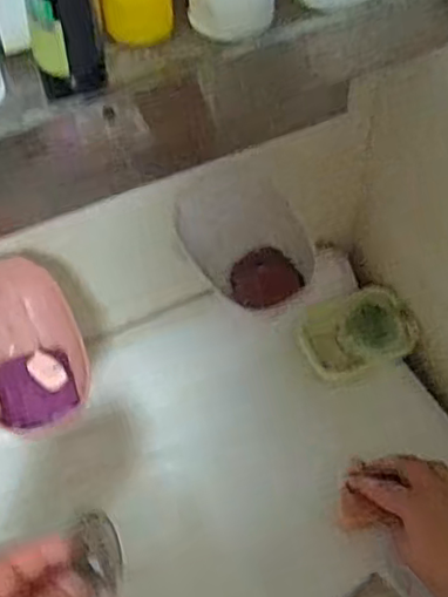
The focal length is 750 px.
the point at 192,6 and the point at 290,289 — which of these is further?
the point at 290,289

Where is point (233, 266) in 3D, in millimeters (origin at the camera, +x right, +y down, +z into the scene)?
(7, -22, 568)

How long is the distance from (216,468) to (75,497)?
0.433 ft

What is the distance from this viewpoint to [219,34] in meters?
0.416

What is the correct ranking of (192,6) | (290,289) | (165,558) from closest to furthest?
(192,6) → (290,289) → (165,558)

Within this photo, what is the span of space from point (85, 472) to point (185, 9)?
16.40 inches

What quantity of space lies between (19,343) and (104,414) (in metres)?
0.174

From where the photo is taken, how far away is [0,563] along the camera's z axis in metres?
0.372

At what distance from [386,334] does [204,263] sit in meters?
0.218

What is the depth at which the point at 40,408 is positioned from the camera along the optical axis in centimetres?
52.4

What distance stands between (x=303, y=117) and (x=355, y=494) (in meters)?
0.304

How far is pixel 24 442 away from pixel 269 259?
28.7cm

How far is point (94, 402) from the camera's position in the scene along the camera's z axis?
2.250ft

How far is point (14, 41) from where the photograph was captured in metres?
0.378

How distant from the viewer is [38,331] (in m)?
0.533

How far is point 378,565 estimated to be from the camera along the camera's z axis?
57.2 centimetres

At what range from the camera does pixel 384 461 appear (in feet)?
1.995

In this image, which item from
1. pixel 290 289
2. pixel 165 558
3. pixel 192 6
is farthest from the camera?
pixel 165 558

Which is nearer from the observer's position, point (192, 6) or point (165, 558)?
point (192, 6)

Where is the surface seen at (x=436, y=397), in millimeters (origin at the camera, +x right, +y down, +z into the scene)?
(196, 92, 688)

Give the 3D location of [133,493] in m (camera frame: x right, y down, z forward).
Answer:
(-0.084, 0.181, 0.679)

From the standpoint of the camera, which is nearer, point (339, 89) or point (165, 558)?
point (339, 89)

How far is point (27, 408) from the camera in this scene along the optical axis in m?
0.521
